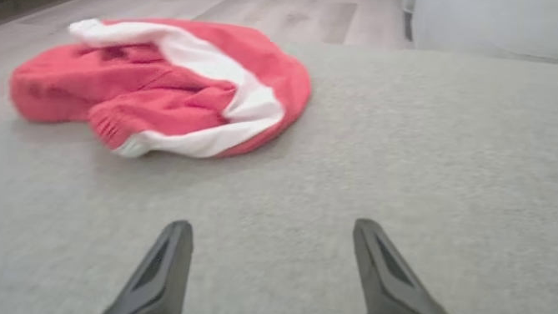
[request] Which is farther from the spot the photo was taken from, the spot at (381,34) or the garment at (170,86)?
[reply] spot at (381,34)
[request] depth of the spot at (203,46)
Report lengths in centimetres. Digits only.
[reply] 29.4
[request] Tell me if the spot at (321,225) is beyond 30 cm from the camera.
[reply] nope
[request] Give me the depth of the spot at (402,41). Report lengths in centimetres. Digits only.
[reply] 176.6
